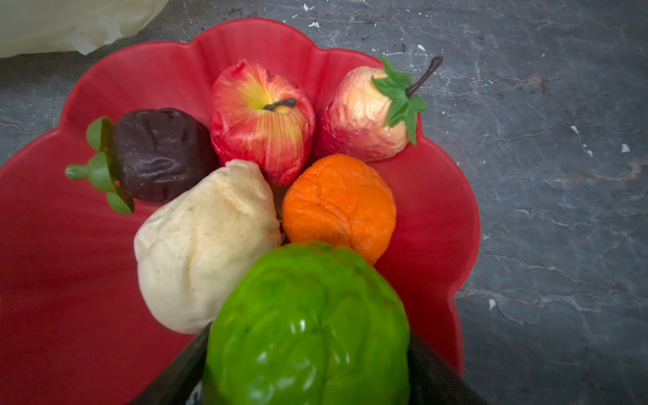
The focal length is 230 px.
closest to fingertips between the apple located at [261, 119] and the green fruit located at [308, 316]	The green fruit.
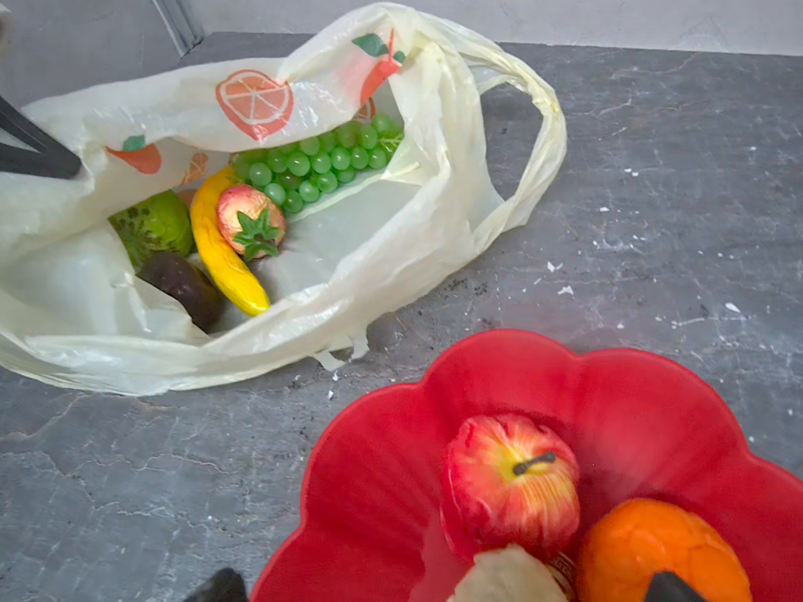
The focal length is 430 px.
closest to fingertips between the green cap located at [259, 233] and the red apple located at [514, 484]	The red apple.
